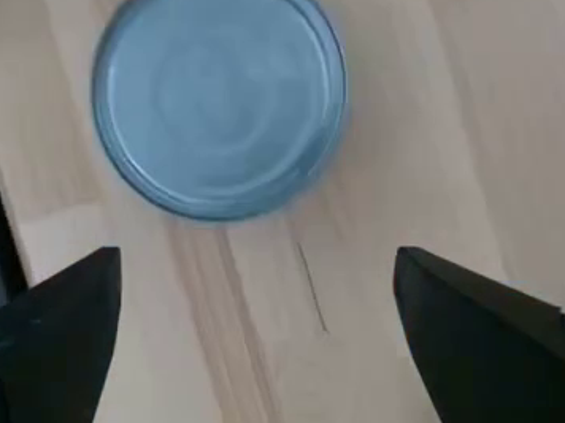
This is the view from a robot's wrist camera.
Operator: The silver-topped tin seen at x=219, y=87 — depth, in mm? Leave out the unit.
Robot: 173
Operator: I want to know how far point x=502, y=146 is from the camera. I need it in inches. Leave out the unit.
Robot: 7.7
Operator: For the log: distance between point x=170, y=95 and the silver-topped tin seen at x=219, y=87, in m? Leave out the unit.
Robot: 0.018
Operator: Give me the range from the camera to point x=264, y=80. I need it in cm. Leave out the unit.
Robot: 17.0
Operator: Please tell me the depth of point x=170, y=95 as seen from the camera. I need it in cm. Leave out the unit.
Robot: 17.4
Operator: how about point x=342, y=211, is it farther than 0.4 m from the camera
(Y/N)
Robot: N
